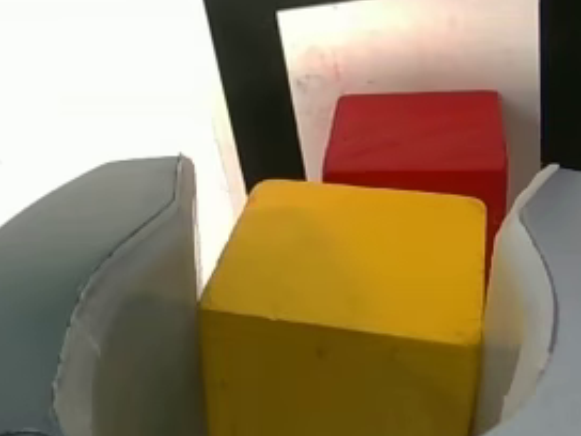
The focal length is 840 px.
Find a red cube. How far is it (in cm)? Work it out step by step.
Pixel: (415, 139)
Edges: (323, 174), (507, 174)
Span in pixels = 507 - 323 = 184 px
Actual span ~ 3.8 cm
Distance from the camera = focal length * actual span / span in pixels = 840 * 3.8 / 184 = 17.3 cm
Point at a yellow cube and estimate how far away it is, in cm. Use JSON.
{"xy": [349, 411], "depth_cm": 11.7}
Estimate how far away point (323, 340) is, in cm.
11.4
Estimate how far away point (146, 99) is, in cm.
23.3
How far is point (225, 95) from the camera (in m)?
0.226
